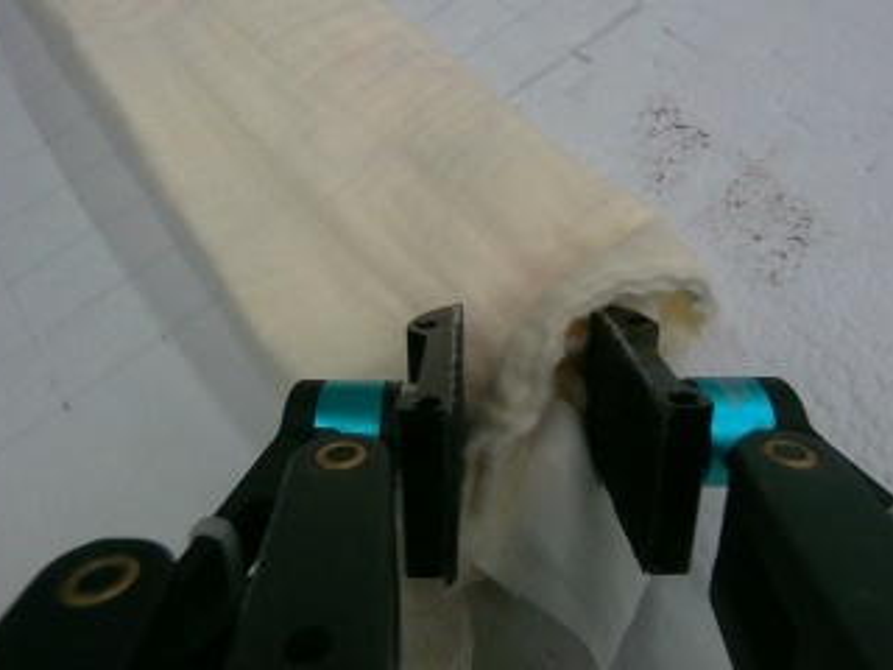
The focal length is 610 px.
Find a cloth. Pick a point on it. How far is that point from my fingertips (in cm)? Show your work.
Where the fingertips would meet: at (509, 381), depth ≈ 11.2 cm
Cloth: at (375, 202), depth ≈ 12.9 cm
Ahead = object depth - fingertip depth = 12.9 - 11.2 = 1.7 cm
Right of the fingertips ≈ -2.7 cm
Down from the fingertips ≈ -3.7 cm
Straight-line distance = sqrt(ahead^2 + right^2 + down^2) = sqrt(1.7^2 + (-2.7)^2 + (-3.7)^2) = 4.9 cm
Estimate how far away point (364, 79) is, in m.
0.156
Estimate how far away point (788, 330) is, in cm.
11.4
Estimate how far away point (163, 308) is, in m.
0.135
